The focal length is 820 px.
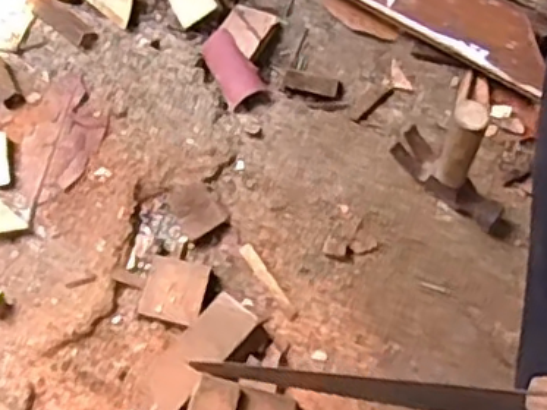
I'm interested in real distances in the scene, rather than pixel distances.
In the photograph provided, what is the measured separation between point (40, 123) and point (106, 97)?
7.7 centimetres

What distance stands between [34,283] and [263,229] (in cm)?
23.5

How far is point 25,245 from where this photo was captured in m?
0.838

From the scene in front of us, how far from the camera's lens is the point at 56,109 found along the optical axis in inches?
35.19

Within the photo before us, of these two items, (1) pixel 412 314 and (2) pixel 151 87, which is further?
(2) pixel 151 87

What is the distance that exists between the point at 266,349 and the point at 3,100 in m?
0.393

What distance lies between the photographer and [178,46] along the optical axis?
3.065 ft

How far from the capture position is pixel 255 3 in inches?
38.14

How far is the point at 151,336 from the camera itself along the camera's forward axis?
81.5 centimetres

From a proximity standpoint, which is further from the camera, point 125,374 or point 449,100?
point 449,100

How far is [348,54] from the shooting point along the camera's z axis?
93.3 centimetres

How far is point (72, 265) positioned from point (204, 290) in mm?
135

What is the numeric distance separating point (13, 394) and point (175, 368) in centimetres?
15.2

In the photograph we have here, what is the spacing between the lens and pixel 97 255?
0.838 m

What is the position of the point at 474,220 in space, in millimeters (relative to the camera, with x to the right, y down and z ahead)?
(204, 15, 842)

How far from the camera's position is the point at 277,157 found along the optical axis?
874 mm

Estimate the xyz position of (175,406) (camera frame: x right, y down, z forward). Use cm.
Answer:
(-9.0, 18.2, 76.9)

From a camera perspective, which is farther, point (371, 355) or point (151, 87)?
point (151, 87)

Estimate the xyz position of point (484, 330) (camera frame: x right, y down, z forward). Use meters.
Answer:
(0.205, 0.121, 0.818)

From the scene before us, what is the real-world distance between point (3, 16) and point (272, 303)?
456mm

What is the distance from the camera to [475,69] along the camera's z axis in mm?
895
